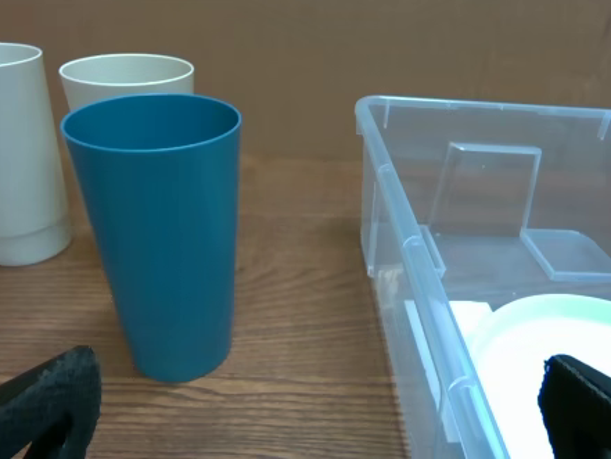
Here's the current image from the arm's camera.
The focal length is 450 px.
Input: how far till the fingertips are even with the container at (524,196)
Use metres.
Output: 0.346 metres
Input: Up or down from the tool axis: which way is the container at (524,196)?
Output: down
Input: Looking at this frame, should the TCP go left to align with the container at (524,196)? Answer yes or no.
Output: no
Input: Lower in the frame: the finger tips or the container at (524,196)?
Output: the finger tips
